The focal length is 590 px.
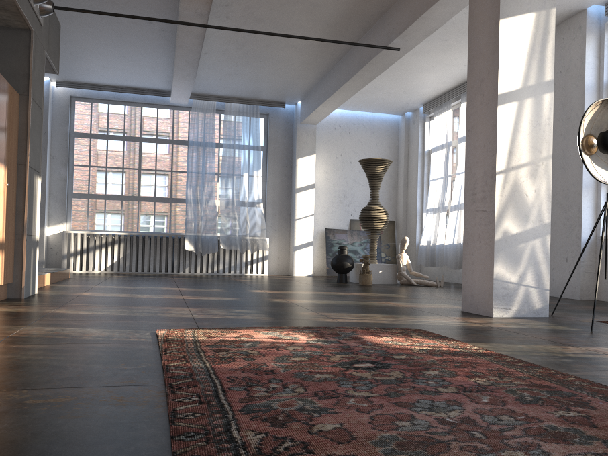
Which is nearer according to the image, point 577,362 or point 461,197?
point 577,362

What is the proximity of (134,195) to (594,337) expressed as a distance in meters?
10.9

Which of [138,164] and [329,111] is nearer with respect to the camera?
[329,111]

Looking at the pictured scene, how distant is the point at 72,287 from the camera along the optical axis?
7951 millimetres

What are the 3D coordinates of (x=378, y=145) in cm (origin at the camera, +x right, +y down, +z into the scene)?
(183, -202, 1457)

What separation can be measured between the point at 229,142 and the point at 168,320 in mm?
9351

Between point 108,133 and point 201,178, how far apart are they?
2.18 m

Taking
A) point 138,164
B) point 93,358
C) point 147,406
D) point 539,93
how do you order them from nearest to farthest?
1. point 147,406
2. point 93,358
3. point 539,93
4. point 138,164

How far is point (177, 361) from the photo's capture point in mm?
2764

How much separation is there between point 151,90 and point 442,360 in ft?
37.6

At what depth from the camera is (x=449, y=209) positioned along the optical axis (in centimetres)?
1265

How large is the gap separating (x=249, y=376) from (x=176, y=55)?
765 centimetres

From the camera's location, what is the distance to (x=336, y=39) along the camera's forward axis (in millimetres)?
9601

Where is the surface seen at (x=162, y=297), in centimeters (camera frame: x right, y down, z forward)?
(-157, 77, 664)

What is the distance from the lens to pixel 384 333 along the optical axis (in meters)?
3.89

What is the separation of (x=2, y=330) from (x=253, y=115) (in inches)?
409

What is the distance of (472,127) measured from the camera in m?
5.77

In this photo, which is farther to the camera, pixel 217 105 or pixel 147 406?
pixel 217 105

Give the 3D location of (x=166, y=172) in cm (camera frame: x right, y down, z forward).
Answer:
(-304, -123, 1334)

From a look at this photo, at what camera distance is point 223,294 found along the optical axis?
7.28 meters

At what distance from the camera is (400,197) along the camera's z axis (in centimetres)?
1441

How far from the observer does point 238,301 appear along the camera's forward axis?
6.26 metres

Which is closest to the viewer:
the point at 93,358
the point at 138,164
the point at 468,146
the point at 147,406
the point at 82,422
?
the point at 82,422
